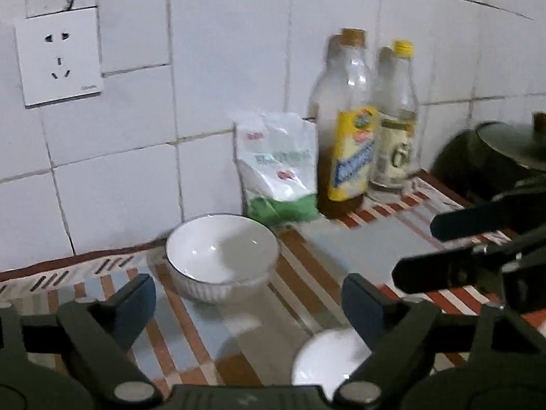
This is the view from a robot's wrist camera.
If a sonar at the camera pinged, whose echo would come back last, the lid or the socket?
the lid
If the socket tows the lid behind it, which way is the pair heading in the image, left or right?
left
Turning the picture a quarter turn clockwise, is the lid then above or below the socket?
below
If you pan a magnifier upward starting at the photo's bottom edge, which of the lid or the socket does it pass over first?
the lid
If the lid is ranked as more distant from the camera than the socket, is that ranking wrong or correct?
correct
